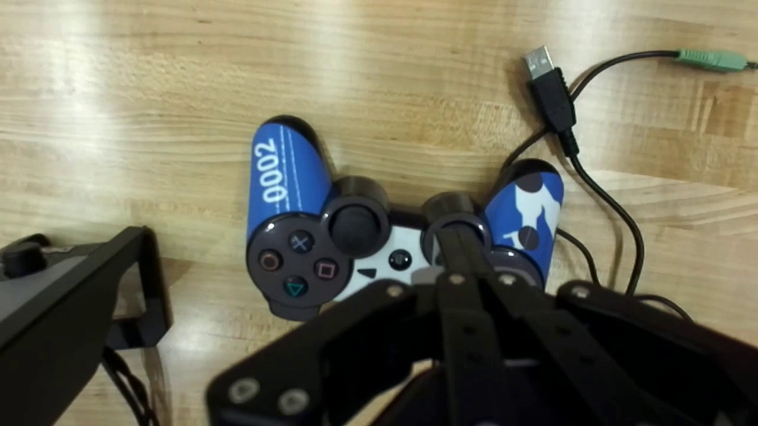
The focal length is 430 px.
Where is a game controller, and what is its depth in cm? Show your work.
Location: (335, 240)
Endpoints: (248, 210), (548, 263)
Apparent span = √((548 - 248)² + (263 - 210)²) = 305 px
Actual span ≈ 13.4 cm
Distance from the camera = focal length · actual span / apparent span = 430 · 13.4 / 305 = 18.9 cm
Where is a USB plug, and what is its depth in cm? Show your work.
Location: (548, 87)
Endpoints: (533, 50), (574, 155)
Apparent span = √((574 - 533)² + (155 - 50)²) = 113 px
Actual span ≈ 5.7 cm
Distance from the camera = focal length · actual span / apparent span = 430 · 5.7 / 113 = 21.7 cm
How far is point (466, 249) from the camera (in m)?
0.149
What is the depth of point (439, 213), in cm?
18.6
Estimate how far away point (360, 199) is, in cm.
18.3
